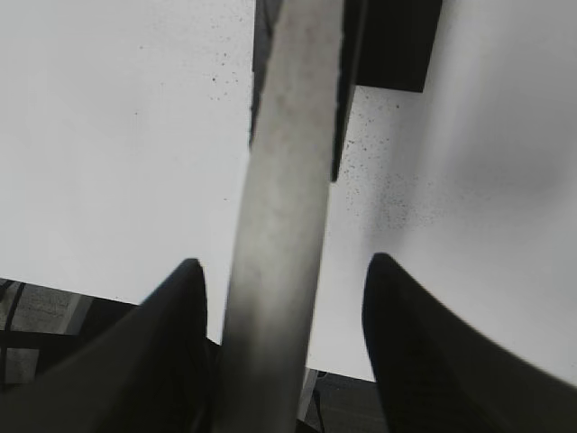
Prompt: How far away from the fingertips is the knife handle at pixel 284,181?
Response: 53 millimeters.

